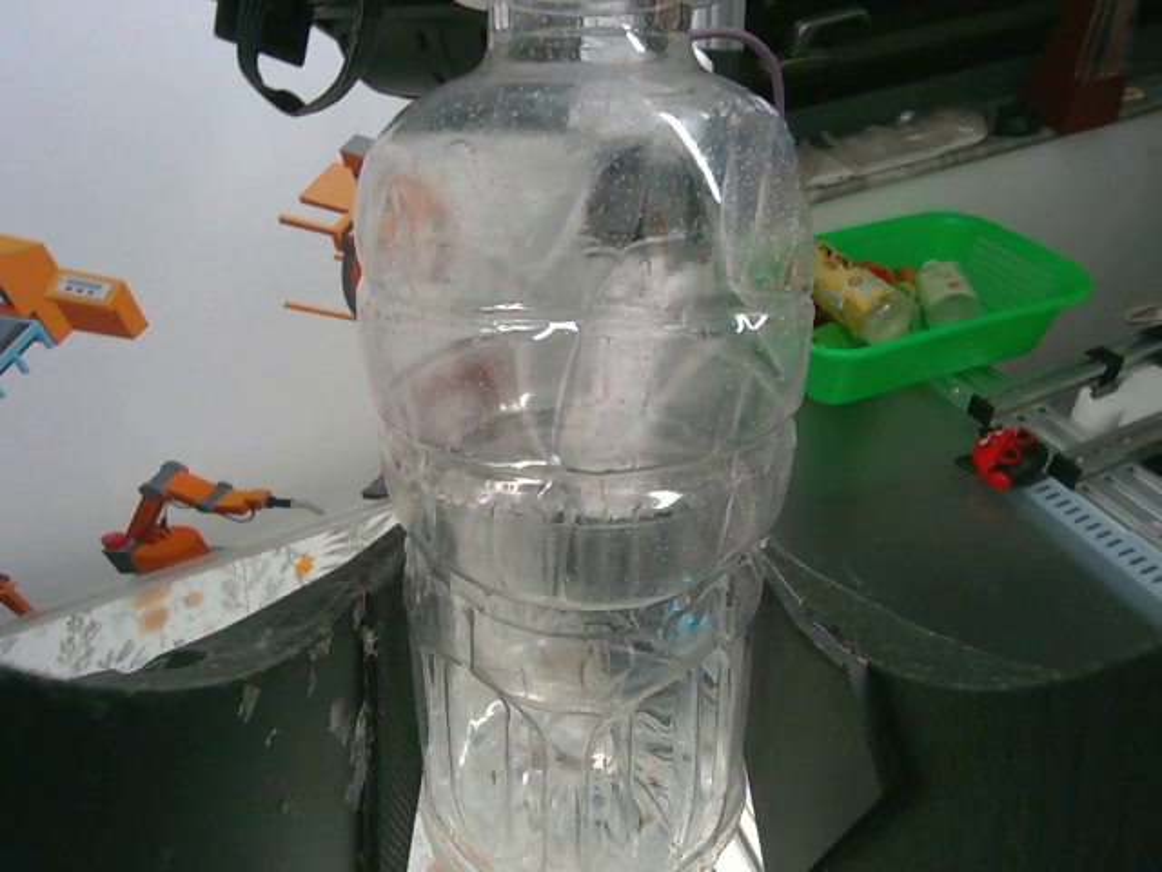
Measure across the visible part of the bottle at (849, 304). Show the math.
Physical size ~ 6.6 cm
Edge pixels: (838, 321), (871, 273)
Size in pixels = sqrt((871 - 838)**2 + (321 - 273)**2) = 58 px
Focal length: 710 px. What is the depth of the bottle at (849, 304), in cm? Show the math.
Distance from the camera = focal length * physical size / size in pixels = 710 * 6.6 / 58 = 80.8 cm
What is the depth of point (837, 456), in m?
0.766
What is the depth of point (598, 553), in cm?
8.9
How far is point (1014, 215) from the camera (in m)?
1.095
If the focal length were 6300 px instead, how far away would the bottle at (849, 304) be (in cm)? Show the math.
Distance from the camera = focal length * physical size / size in pixels = 6300 * 6.6 / 58 = 716.9 cm
